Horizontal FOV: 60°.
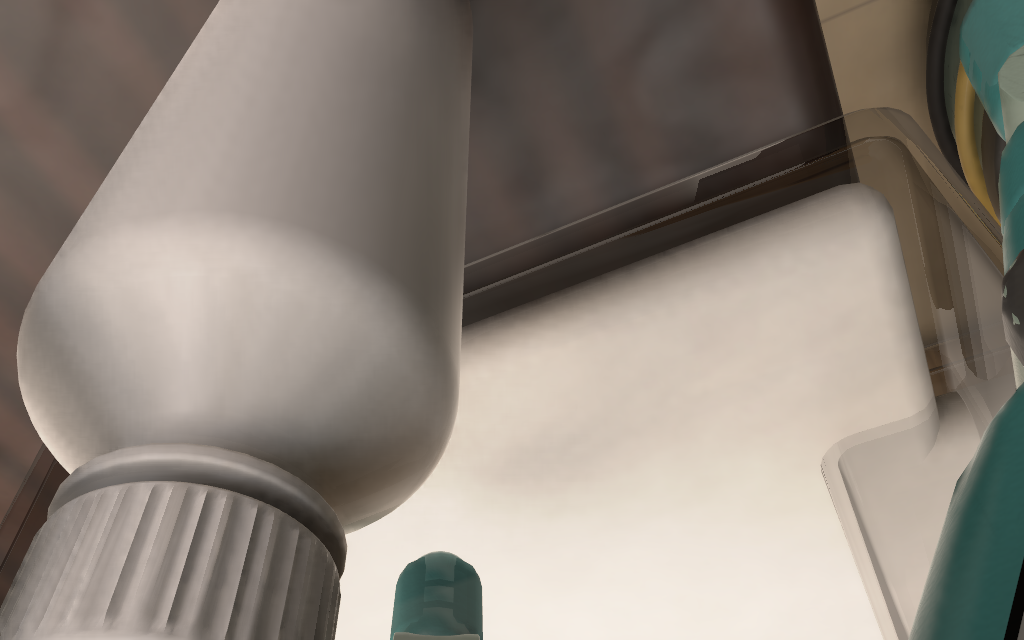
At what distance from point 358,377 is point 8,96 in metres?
0.134

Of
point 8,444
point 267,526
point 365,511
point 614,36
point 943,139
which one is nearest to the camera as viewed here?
point 267,526

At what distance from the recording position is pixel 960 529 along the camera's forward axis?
0.063 m

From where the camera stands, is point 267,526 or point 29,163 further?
point 29,163

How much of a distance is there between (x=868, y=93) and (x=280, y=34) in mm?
1037

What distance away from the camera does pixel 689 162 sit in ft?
0.595

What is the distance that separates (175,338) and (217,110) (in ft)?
0.094

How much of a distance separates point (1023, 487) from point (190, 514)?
0.058 metres

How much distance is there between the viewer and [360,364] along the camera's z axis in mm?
76

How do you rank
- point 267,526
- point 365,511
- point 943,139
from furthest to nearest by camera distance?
point 943,139 → point 365,511 → point 267,526

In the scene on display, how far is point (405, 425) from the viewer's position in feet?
0.265

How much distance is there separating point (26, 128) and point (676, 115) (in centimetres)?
12.8

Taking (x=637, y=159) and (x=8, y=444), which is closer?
(x=637, y=159)

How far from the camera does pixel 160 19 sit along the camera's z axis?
6.31 inches

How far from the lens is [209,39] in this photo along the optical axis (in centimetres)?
10.8

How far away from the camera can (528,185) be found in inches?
7.25

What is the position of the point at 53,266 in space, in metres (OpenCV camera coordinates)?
(-0.040, -0.005, 0.077)

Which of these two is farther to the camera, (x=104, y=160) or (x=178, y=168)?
(x=104, y=160)

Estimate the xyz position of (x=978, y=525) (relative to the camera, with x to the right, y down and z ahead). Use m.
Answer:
(0.033, 0.014, 0.062)

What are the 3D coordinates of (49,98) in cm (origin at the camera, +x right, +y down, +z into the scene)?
(-8.9, -4.3, 17.0)

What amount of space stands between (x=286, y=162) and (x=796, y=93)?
0.123 meters

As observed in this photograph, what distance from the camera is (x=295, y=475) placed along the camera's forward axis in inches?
2.89

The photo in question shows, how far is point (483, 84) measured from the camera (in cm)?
17.0
